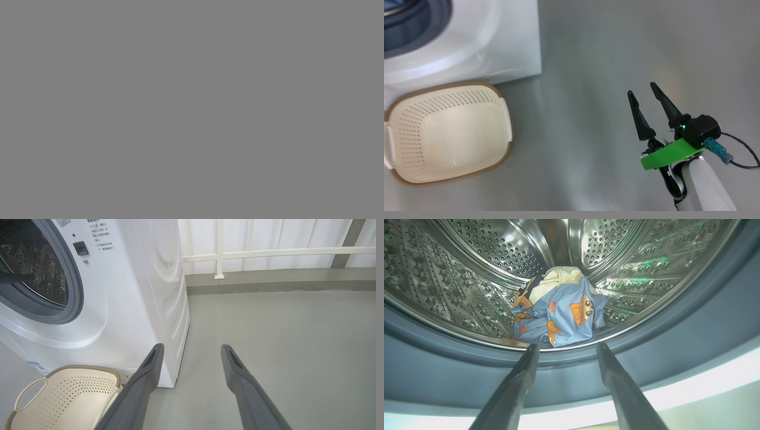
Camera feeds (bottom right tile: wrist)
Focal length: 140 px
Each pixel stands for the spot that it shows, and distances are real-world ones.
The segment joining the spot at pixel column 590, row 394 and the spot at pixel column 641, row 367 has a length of 6.1 cm.
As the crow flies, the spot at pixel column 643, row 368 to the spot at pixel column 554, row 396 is 10.0 cm.
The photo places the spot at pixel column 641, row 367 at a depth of 14.6 cm.
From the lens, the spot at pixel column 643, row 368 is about 14.4 cm away.
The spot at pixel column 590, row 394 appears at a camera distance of 15.6 cm.
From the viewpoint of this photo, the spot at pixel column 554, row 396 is 16.2 cm away.
